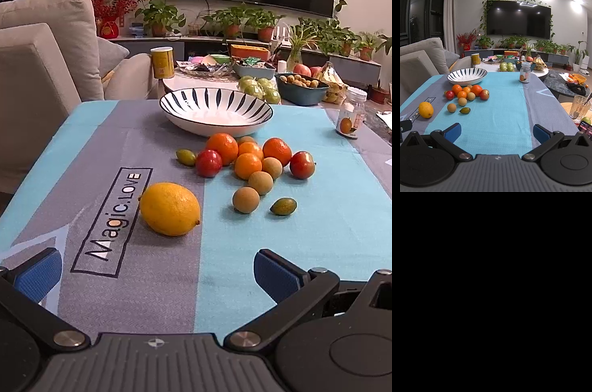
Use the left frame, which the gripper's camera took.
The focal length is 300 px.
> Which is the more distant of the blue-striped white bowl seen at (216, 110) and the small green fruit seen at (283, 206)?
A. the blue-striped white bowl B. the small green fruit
A
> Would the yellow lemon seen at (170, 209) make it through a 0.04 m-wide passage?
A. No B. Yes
A
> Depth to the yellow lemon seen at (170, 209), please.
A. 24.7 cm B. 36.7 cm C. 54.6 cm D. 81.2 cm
A
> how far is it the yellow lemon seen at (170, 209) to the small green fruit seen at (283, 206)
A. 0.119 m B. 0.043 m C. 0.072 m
A
